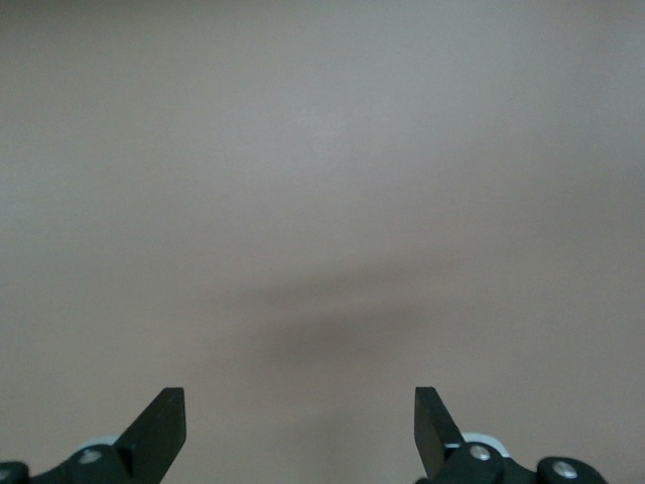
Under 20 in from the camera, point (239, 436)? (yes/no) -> No.
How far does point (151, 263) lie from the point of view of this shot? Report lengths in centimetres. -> 58.4 cm.
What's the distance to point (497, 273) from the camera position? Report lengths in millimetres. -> 577 mm.
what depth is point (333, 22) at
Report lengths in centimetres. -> 53.0 cm.
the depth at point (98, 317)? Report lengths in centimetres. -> 59.7 cm.
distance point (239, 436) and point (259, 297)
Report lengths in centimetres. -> 23.2 cm.
